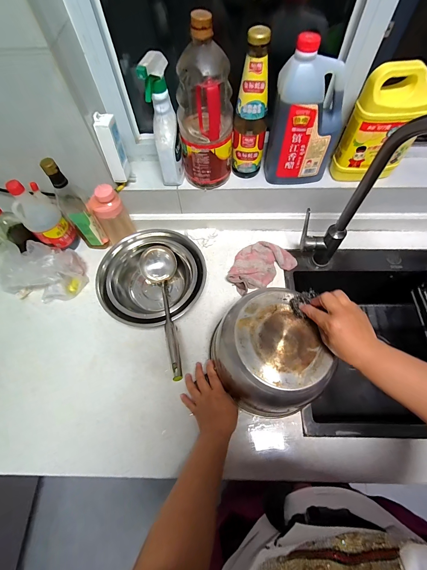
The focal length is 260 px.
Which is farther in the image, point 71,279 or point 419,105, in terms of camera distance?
point 71,279

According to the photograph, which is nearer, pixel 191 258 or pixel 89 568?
pixel 191 258

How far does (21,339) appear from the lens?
0.62m

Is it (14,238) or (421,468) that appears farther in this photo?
(14,238)

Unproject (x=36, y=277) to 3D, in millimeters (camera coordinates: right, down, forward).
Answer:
(-412, -18, 607)

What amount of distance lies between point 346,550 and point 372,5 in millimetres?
741

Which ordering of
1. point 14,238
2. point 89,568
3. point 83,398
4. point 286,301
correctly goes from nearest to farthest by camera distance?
1. point 286,301
2. point 83,398
3. point 14,238
4. point 89,568

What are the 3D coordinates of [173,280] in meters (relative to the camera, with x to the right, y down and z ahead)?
(-0.105, -0.011, 0.683)

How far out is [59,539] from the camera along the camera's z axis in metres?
1.16

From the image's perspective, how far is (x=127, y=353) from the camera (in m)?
0.61

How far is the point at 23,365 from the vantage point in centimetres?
59.0

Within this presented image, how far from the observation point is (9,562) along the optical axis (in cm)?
95.1

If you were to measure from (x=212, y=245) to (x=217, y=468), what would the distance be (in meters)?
0.51

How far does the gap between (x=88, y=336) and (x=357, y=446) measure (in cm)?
62.8

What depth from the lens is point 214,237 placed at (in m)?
0.74

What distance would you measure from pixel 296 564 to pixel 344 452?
1.193ft

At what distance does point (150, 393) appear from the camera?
0.57m

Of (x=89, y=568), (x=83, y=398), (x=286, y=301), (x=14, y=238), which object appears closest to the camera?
(x=286, y=301)

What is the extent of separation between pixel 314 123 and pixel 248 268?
0.33 m

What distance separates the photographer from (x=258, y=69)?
45.6 cm

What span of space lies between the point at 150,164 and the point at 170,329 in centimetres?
45.1

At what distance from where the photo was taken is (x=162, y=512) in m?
0.33

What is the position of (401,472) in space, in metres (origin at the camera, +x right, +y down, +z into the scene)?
(0.355, 0.354, 0.492)
